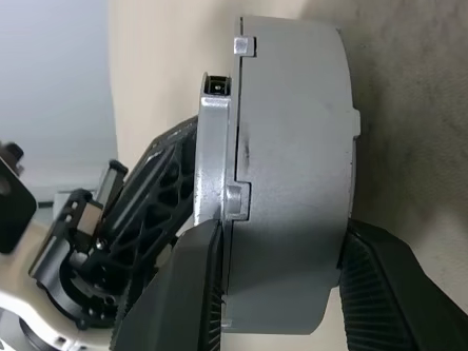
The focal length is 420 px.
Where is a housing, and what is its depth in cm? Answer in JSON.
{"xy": [292, 166], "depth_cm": 8.4}
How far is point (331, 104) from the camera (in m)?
0.087
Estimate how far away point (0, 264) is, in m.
0.168
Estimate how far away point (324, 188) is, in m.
0.084
